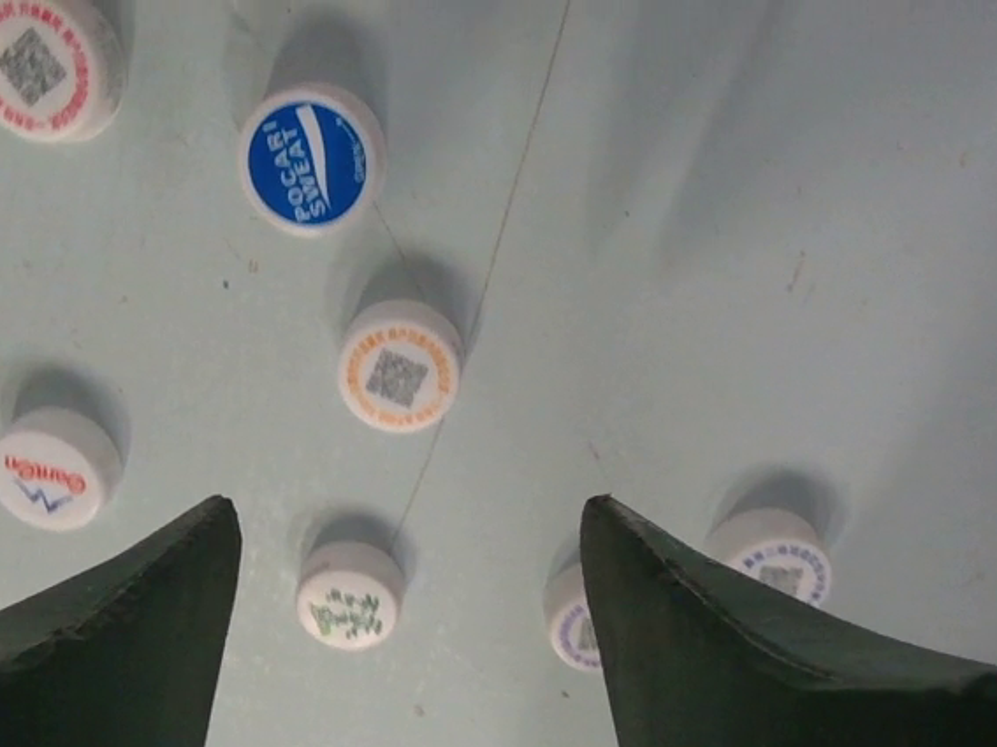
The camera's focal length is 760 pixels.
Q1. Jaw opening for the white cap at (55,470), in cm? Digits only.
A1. 2.9

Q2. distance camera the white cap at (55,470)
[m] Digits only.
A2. 0.192

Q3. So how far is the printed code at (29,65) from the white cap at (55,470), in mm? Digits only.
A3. 94

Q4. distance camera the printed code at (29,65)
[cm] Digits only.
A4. 15.2

